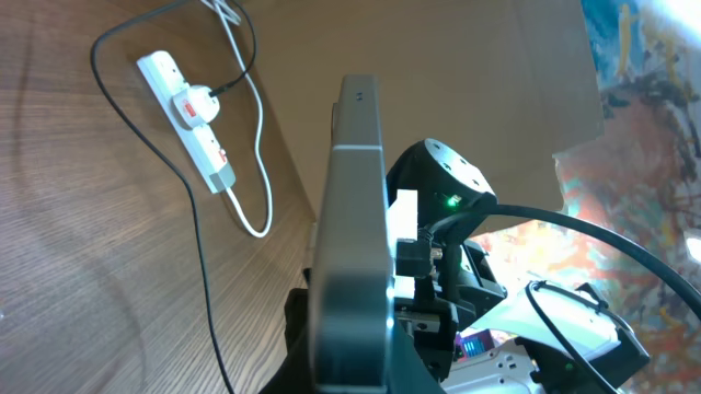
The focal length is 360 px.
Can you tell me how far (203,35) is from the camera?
0.678 m

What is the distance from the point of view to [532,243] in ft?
7.533

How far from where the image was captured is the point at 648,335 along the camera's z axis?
7.752 feet

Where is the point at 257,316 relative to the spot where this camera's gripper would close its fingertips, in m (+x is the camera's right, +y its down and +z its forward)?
(-0.141, 0.147, 0.443)

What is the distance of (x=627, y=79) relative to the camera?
6.563ft

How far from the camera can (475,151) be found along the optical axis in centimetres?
90.0

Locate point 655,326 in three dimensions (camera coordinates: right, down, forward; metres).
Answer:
(2.027, 0.860, 2.343)

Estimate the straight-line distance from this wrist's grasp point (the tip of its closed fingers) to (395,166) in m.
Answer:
0.175

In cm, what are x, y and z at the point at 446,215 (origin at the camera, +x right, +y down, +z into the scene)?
(6.4, 1.2, 23.8)

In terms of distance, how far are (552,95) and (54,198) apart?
3.128 feet

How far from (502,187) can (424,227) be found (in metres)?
0.758

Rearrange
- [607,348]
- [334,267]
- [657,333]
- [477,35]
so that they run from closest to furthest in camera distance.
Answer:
[334,267]
[607,348]
[477,35]
[657,333]

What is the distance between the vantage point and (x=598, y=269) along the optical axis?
2.286 metres

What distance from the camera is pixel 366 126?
0.319ft

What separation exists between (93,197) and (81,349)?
0.135 metres

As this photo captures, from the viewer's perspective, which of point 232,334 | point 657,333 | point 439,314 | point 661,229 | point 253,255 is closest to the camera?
point 439,314

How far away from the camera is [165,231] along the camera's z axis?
0.405 metres

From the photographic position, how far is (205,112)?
473mm

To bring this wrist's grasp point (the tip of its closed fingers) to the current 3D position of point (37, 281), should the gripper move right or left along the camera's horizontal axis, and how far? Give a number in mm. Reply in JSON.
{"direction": "left", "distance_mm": 231}

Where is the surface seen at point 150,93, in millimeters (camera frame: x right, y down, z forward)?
(-263, -137, 462)

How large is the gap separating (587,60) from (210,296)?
0.933 m

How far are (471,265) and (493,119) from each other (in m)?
0.673

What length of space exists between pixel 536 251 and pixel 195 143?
2.341 metres

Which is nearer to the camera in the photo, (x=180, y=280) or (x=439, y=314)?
(x=439, y=314)

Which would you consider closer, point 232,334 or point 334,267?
point 334,267

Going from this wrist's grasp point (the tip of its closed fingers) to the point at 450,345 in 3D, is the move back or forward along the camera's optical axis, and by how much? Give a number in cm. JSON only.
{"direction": "forward", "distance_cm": 11.5}

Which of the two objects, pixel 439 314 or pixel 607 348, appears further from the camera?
pixel 607 348
